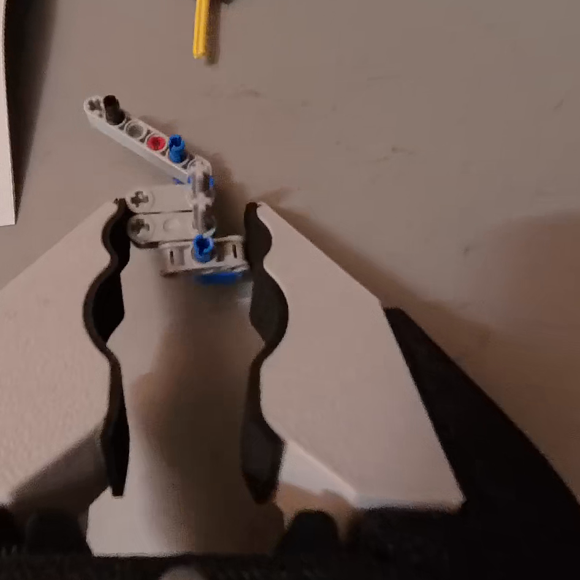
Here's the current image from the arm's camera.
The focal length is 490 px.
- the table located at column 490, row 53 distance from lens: 16 cm
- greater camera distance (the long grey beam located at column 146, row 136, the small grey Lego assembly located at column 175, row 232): The long grey beam
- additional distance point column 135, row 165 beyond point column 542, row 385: 3 cm
